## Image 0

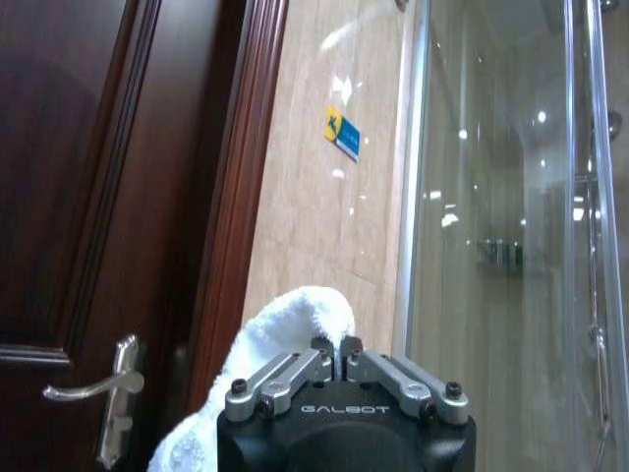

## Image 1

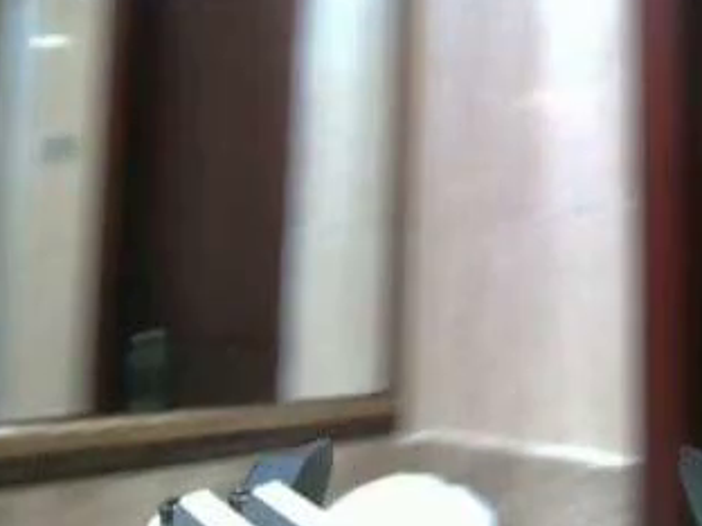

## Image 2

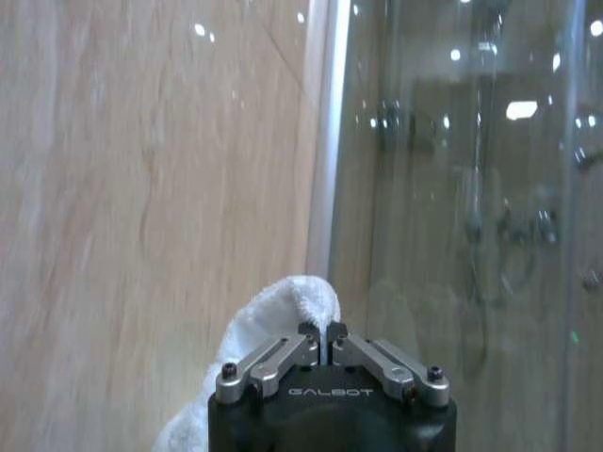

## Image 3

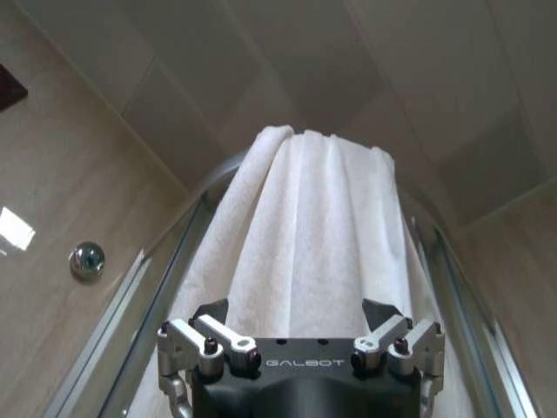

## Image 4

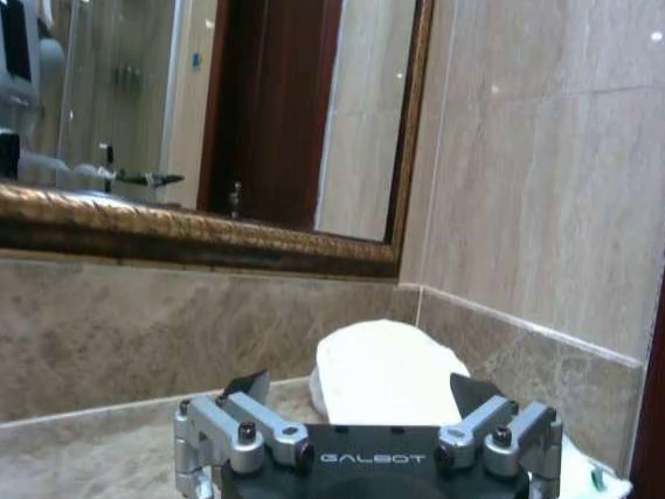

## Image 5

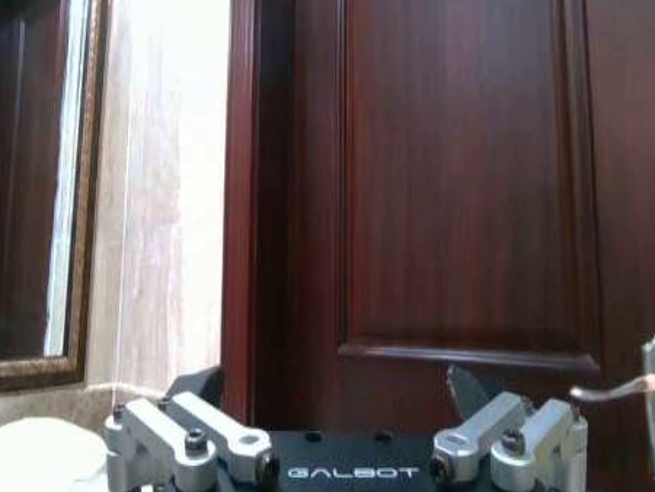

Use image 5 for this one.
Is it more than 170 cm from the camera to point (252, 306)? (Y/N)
N

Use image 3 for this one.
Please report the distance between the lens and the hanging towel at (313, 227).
45.9 cm or so.

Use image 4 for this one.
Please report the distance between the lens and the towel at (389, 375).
It's about 46.0 cm away.

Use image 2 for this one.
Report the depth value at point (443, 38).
Roughly 53.7 cm from the viewpoint.

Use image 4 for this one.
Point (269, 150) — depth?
132.2 cm from the camera.

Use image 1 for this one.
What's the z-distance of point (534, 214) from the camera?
It's 114.9 cm away.

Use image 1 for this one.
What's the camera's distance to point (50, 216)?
Roughly 209.9 cm from the viewpoint.

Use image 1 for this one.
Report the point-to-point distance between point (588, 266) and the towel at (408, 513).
That's roughly 39.0 cm.

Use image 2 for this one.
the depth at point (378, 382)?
Maybe 12.8 cm.

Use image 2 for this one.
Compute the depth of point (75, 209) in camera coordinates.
About 17.4 cm from the camera.

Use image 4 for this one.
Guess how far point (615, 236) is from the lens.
Somewhere near 53.5 cm.

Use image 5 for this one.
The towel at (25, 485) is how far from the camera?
I'd say 72.0 cm.

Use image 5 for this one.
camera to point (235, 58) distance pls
It's about 94.0 cm away.

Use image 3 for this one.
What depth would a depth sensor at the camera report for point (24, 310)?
It's 73.9 cm away.

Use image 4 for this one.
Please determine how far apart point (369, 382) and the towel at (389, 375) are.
About 2.7 cm, straight-line.

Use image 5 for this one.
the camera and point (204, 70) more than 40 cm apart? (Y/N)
Y

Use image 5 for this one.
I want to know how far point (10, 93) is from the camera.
Its depth is about 174.6 cm.

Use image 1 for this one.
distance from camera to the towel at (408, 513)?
It's about 95.1 cm away.

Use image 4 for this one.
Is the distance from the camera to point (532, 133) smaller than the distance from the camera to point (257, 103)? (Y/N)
Y

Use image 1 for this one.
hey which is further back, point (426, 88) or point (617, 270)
Point (426, 88).

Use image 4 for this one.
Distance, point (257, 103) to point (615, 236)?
Best guess: 117.3 cm.

